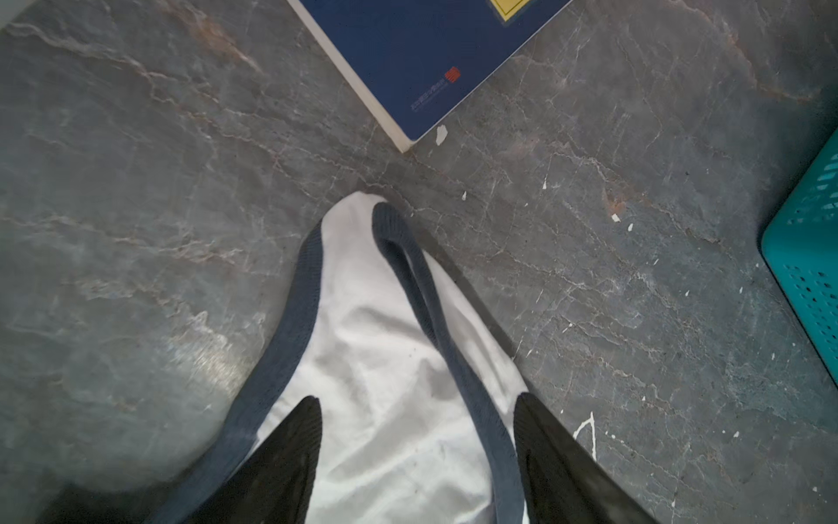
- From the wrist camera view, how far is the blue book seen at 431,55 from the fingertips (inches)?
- 5.9 in
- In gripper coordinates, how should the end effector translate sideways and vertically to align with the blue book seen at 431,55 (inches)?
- 0.3 in right / 4.1 in up
